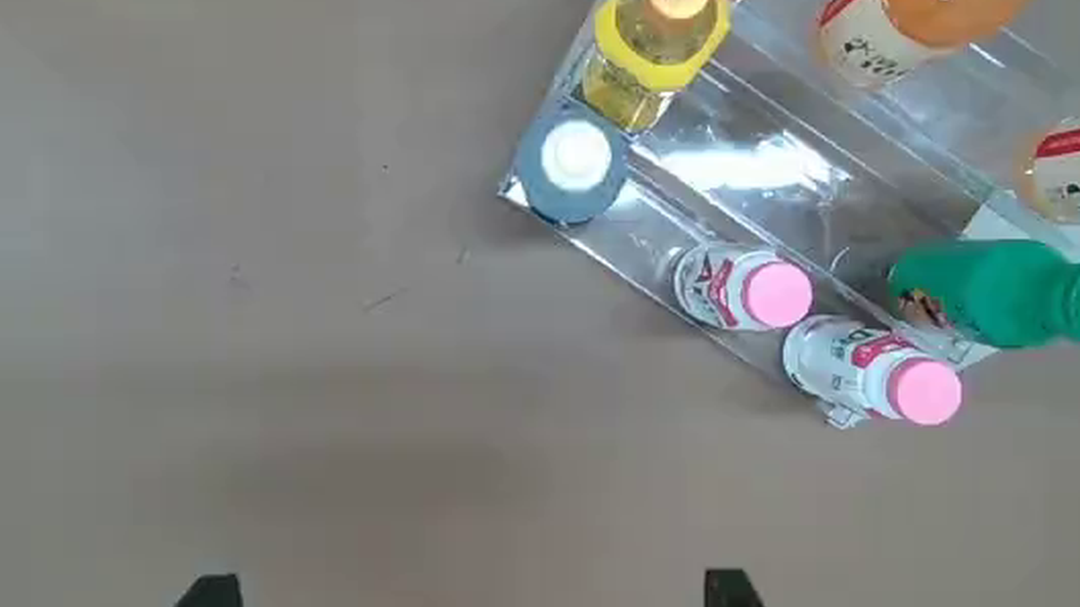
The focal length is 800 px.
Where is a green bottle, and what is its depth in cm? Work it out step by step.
Position in the image: (1009, 291)
Endpoints: (1031, 346), (1033, 242)
Size in pixels = sqrt((1033 - 1031)^2 + (346 - 242)^2) = 104 px
True size: about 5.8 cm
Distance = focal length * true size / size in pixels = 800 * 5.8 / 104 = 44.6 cm
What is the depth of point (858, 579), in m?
0.683
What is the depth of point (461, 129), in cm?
66.7
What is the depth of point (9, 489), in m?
0.697
